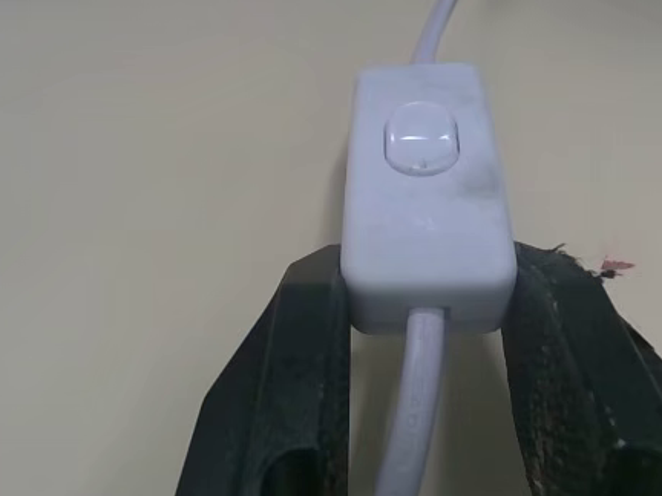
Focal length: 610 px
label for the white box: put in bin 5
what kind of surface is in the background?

it's a plain cream-coloured surface.

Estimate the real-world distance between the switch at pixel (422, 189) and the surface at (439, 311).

Approx. 1.9 cm

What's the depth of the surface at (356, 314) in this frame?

Approx. 8.5 cm

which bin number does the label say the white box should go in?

bin 5

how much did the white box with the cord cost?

can't tell from the photo

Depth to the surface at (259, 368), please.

Approx. 6.9 cm

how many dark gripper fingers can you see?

two

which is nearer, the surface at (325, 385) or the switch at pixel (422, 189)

The surface at (325, 385)

